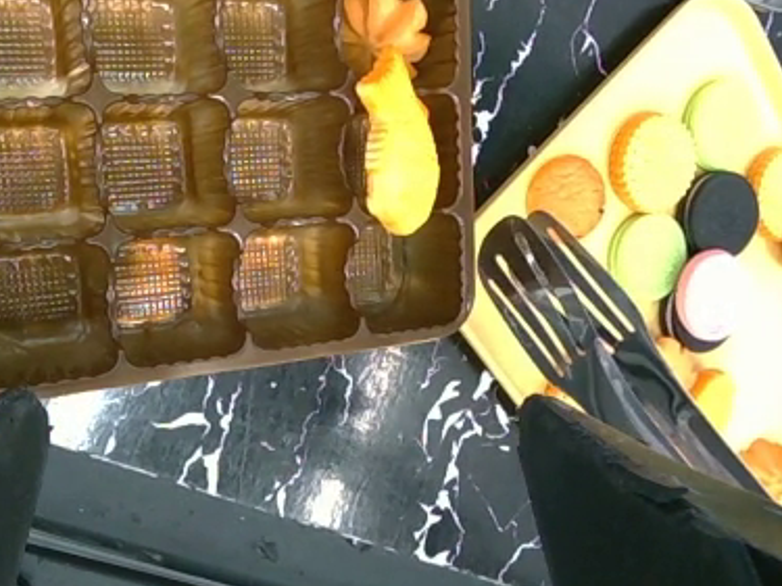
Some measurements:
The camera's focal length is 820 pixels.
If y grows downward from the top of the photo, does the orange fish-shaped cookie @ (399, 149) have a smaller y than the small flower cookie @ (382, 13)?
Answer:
no
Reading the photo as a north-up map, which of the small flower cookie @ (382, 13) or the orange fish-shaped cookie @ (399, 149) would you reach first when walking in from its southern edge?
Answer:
the orange fish-shaped cookie
